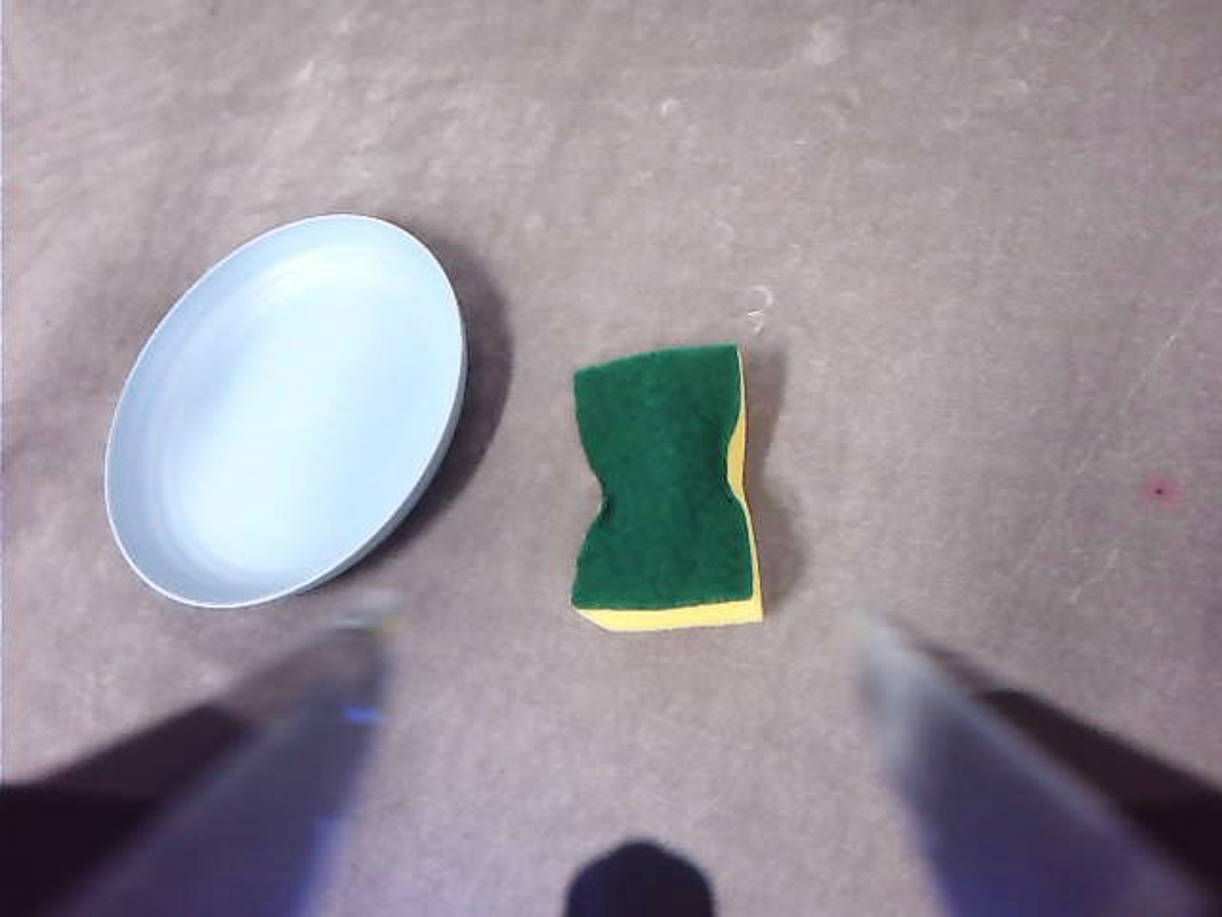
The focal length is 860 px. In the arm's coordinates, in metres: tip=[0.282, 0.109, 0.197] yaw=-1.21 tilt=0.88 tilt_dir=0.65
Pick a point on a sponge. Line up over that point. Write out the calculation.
Sponge: pixel (669, 558)
Spot straight below the gripper: (798, 769)
Error right in the picture: about -0.034 m
Error up in the picture: about 0.066 m
Picture right, in the arm's axes = (cos(yaw), sin(yaw)) = (cos(-1.21), sin(-1.21)) = (0.353, -0.936)
Picture up, in the arm's axes = (-sin(yaw), cos(yaw)) = (0.936, 0.353)
Move = error right * picture right + error up * picture up = -0.034 * (0.353, -0.936) + 0.066 * (0.936, 0.353) = (0.050, 0.055) m
Goal = tip + move = (0.282, 0.109) + (0.050, 0.055) = (0.332, 0.164) m
Distance to move = sqrt(0.050^2 + 0.055^2) = 0.074 m
Already lined up (within 0.02 m)? 0.074 >= 0.02, so no
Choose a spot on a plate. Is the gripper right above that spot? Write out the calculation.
Plate: pixel (287, 415)
Spot straight below the gripper: (798, 769)
Error right in the picture: about -0.240 m
Error up in the picture: about 0.173 m
Picture right, in the arm's axes = (cos(yaw), sin(yaw)) = (cos(-1.21), sin(-1.21)) = (0.353, -0.936)
Picture up, in the arm's axes = (-sin(yaw), cos(yaw)) = (0.936, 0.353)
Move = error right * picture right + error up * picture up = -0.240 * (0.353, -0.936) + 0.173 * (0.936, 0.353) = (0.077, 0.286) m
Goal = tip + move = (0.282, 0.109) + (0.077, 0.286) = (0.359, 0.395) m
Distance to move = sqrt(0.077^2 + 0.286^2) = 0.296 m
Lined up (within 0.02 m)? 0.296 >= 0.02, so no
